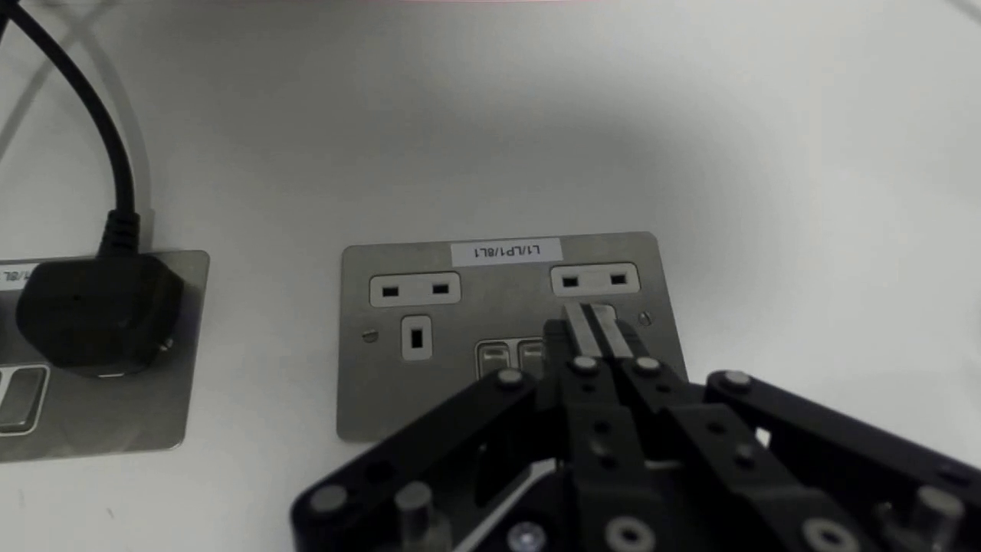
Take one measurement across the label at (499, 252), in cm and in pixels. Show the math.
True span ≈ 5.1 cm
Endpoints: (451, 255), (561, 249)
Span in the image = √((561 − 451)² + (255 − 249)²) = 110 px
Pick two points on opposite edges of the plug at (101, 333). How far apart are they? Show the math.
True span ≈ 4.7 cm
Endpoints: (96, 257), (104, 375)
Span in the image = √((104 − 96)² + (375 − 257)²) = 118 px
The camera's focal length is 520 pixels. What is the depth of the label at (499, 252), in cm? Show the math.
Depth = focal length × true span ÷ span in the image = 520 × 5.1 ÷ 110 = 24.1 cm
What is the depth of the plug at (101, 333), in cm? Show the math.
Depth = focal length × true span ÷ span in the image = 520 × 4.7 ÷ 118 = 20.7 cm
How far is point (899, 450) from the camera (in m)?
0.097
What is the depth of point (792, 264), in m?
0.245
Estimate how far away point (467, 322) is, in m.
0.229
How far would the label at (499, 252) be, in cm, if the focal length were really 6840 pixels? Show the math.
Depth = focal length × true span ÷ span in the image = 6840 × 5.1 ÷ 110 = 317.1 cm
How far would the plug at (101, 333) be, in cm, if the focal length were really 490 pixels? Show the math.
Depth = focal length × true span ÷ span in the image = 490 × 4.7 ÷ 118 = 19.5 cm
